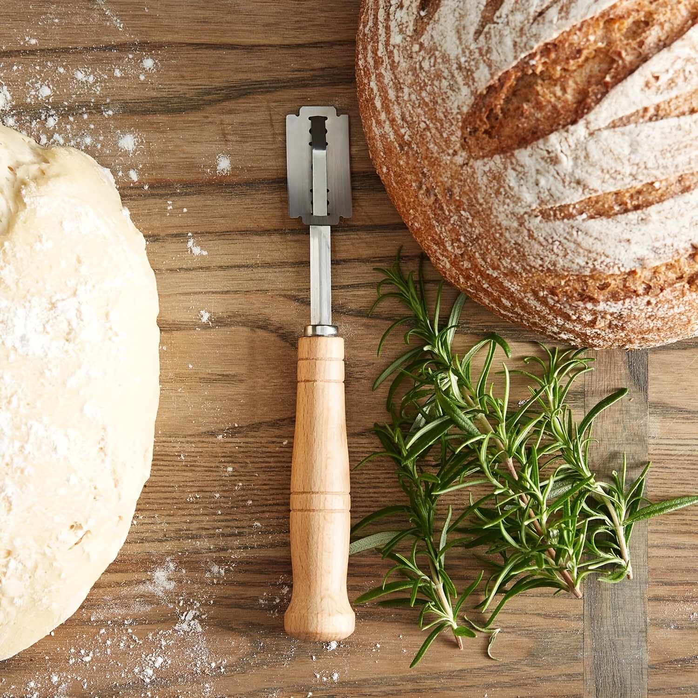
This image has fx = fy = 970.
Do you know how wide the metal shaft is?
7 millimetres
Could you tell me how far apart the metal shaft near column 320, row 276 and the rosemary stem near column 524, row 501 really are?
Close to 109 millimetres.
